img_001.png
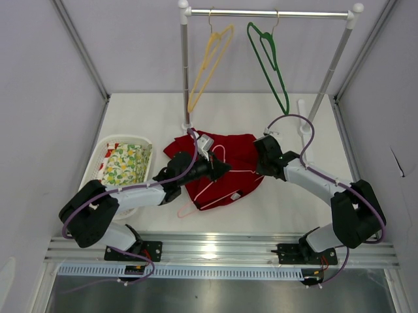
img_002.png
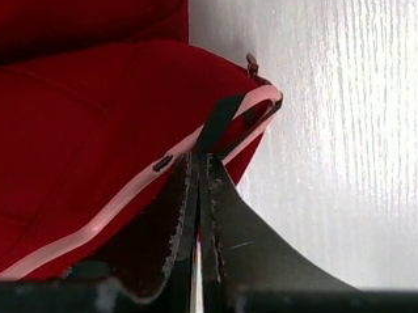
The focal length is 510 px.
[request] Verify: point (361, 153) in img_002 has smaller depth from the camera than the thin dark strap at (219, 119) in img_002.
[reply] no
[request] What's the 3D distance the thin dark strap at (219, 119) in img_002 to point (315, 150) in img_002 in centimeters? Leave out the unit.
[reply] 7
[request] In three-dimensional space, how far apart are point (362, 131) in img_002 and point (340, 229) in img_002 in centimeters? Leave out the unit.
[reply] 5
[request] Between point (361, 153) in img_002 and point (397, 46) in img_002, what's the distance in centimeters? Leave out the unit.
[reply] 5
